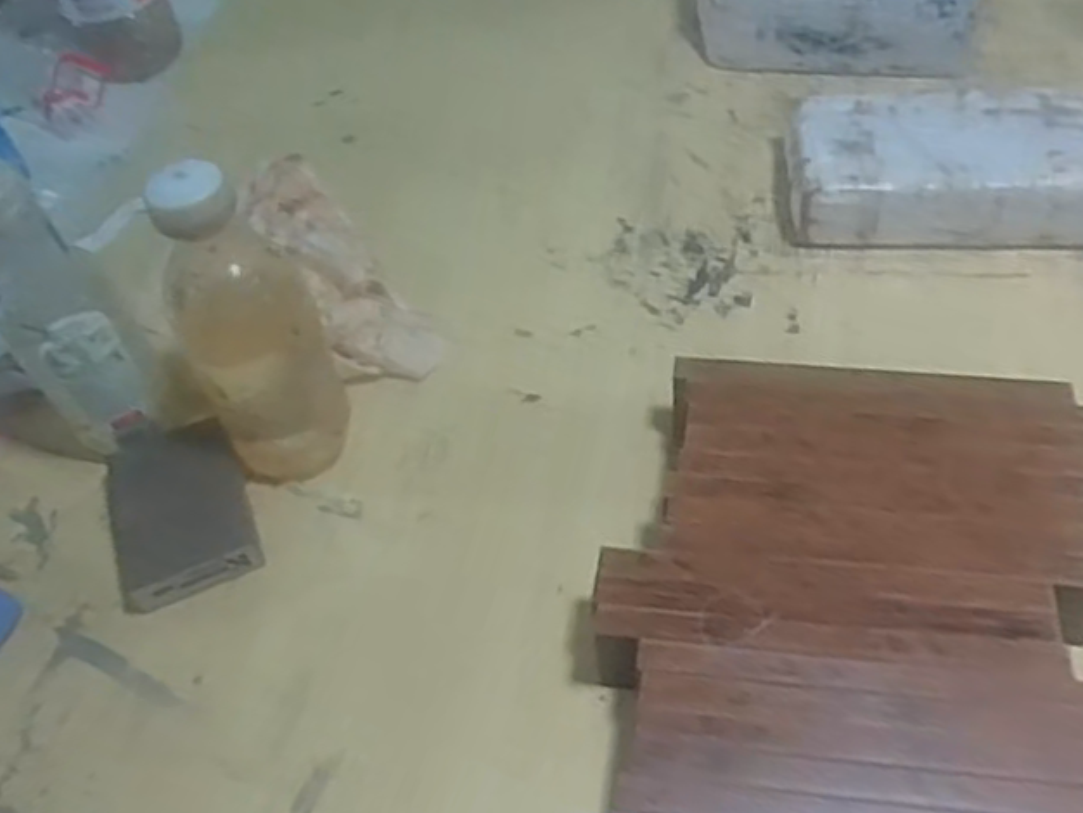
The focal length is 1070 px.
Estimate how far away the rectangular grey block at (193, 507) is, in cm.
62.5
